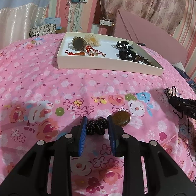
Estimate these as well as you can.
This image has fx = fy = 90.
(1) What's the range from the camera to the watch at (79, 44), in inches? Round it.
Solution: 10 in
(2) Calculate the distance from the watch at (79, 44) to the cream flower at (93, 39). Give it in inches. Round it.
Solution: 3 in
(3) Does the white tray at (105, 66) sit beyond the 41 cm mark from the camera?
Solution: no
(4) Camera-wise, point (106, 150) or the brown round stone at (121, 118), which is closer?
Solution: point (106, 150)
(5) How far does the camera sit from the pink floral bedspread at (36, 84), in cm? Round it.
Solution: 15 cm
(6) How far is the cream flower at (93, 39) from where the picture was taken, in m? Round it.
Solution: 0.29 m
